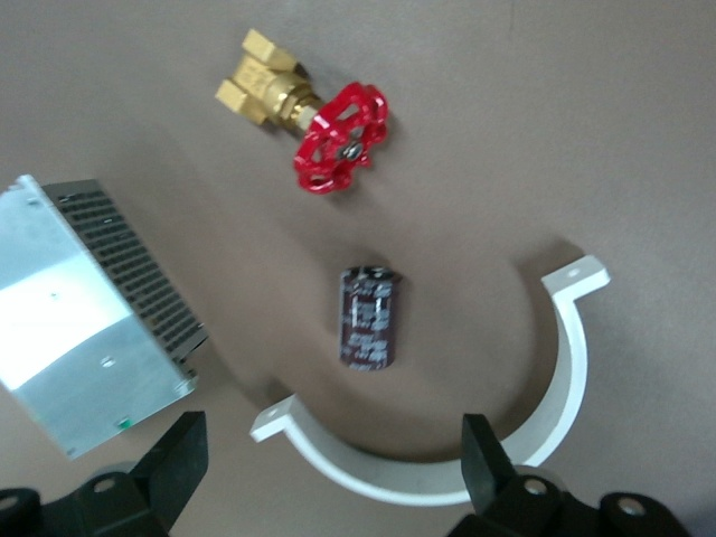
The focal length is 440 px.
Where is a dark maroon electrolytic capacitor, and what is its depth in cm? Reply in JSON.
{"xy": [369, 288], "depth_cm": 20.7}
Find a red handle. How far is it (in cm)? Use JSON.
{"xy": [344, 129], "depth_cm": 17.0}
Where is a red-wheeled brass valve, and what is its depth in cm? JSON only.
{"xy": [264, 90], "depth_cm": 18.7}
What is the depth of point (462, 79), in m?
0.198
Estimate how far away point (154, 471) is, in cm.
11.5
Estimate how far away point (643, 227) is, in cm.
20.5
